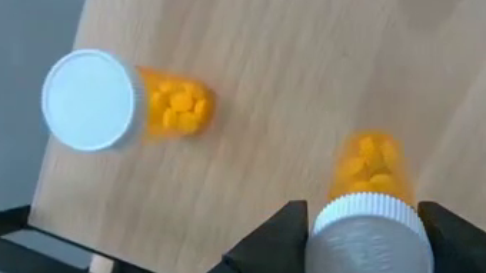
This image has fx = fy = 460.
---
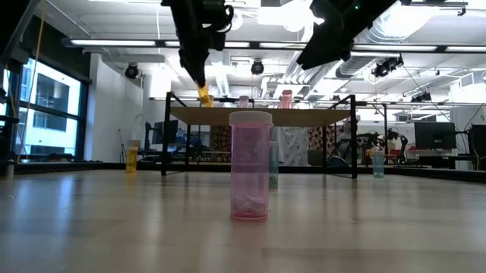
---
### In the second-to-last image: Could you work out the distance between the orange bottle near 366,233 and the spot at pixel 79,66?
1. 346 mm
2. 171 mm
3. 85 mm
3

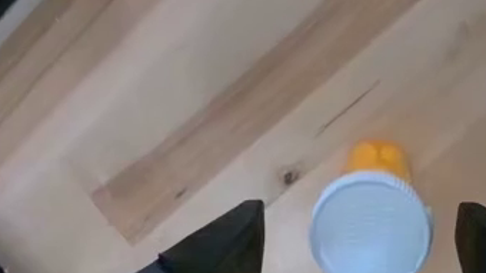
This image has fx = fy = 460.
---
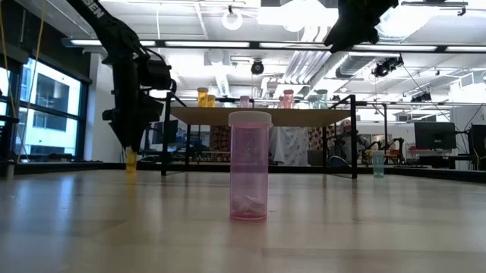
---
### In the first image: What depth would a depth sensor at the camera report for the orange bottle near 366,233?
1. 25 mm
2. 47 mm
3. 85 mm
3

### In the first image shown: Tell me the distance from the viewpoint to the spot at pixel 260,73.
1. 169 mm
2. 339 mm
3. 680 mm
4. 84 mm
1

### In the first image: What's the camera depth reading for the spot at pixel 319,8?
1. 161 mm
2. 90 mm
1

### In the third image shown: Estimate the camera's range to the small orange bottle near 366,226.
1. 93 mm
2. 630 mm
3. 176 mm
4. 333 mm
1

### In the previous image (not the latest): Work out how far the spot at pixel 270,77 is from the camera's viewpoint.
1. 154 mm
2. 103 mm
1

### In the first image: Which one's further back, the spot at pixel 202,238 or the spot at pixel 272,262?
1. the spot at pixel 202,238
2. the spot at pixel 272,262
1

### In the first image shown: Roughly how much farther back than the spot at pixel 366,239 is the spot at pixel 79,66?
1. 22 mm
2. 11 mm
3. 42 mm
3

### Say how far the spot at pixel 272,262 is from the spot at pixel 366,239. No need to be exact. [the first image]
22 mm

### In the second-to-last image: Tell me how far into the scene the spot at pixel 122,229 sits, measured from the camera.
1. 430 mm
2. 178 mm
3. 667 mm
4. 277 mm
2

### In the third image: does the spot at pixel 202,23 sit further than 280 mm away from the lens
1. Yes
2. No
2

